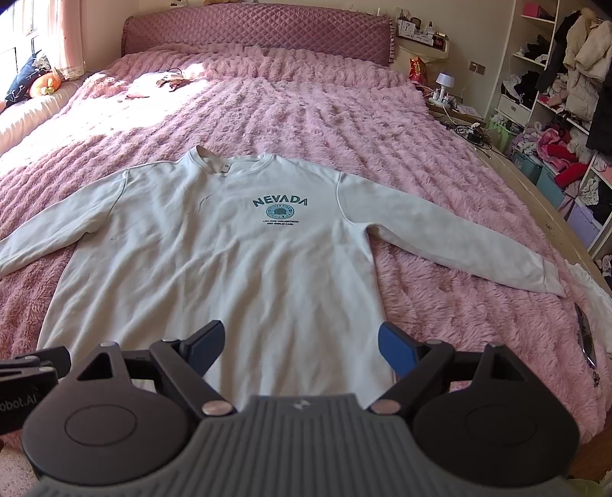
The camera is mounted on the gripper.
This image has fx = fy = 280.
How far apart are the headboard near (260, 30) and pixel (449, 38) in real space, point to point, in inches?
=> roughly 60.3 in
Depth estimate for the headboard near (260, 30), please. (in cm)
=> Estimated at 149.4 cm.
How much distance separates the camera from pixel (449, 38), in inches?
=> The camera is 63.2 in from pixel (449, 38).
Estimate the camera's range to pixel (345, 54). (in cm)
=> 159.8 cm or so.
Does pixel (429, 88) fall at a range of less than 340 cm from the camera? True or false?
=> true
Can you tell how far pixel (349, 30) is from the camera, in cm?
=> Pixel (349, 30) sits about 149.7 cm away.
